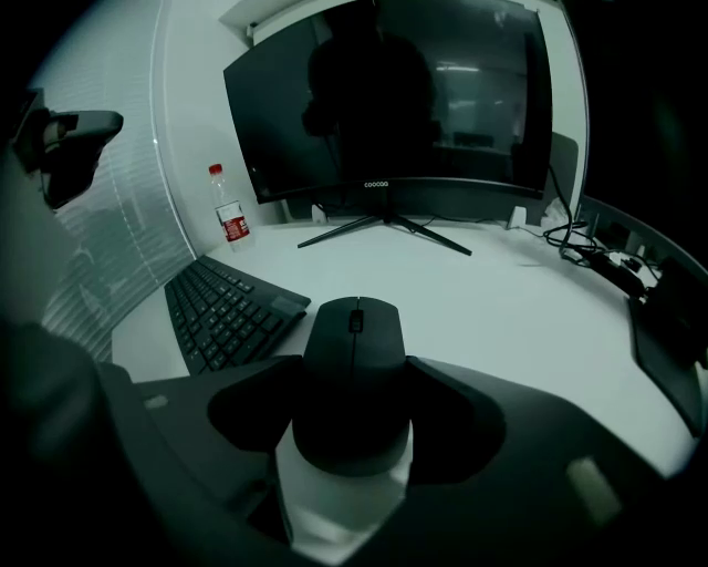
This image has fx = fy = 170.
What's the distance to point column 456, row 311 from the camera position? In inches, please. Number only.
5.9
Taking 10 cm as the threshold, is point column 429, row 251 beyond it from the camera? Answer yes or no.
yes
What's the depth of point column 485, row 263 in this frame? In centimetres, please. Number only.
20.7
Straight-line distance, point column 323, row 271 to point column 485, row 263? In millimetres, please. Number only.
239
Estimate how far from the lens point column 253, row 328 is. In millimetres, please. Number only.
154
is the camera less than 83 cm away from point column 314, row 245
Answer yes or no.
yes
